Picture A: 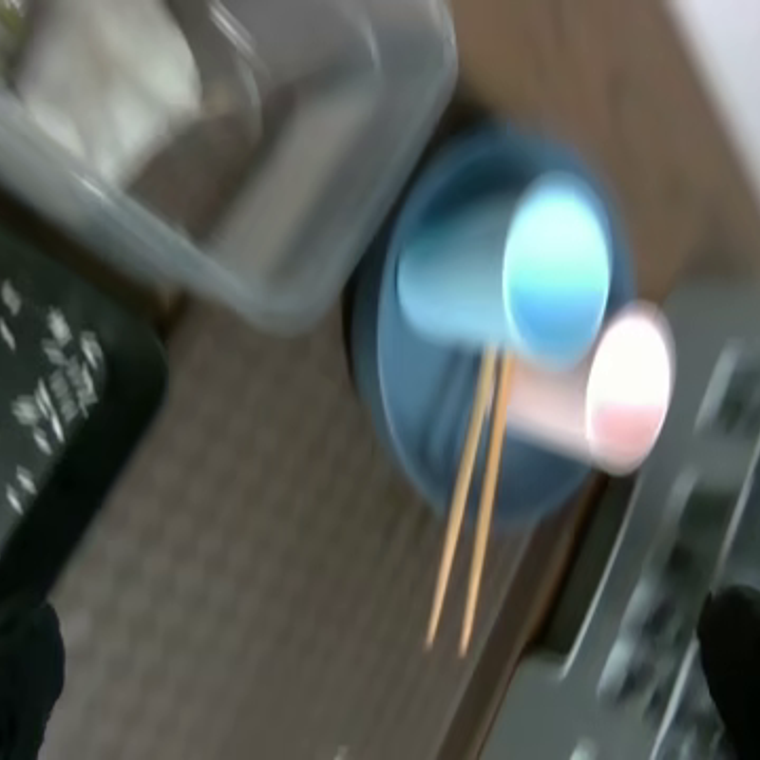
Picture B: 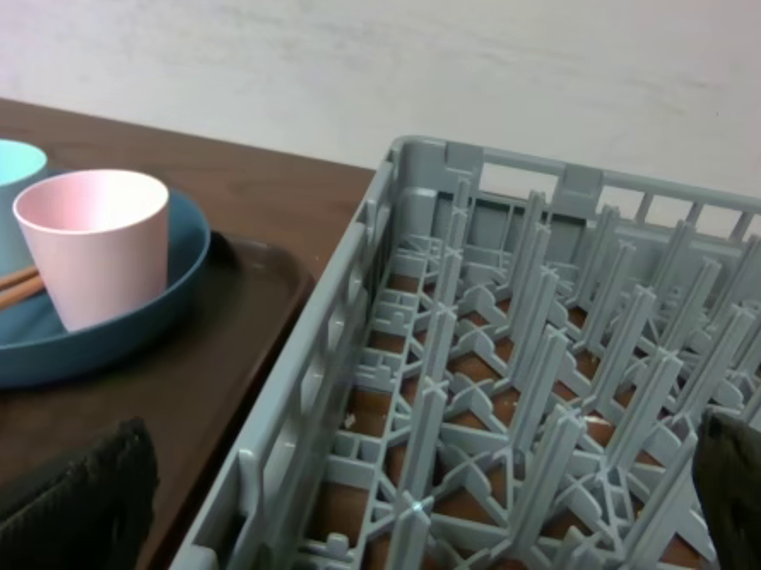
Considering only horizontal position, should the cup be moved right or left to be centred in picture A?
left
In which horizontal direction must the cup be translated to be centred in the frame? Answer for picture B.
right
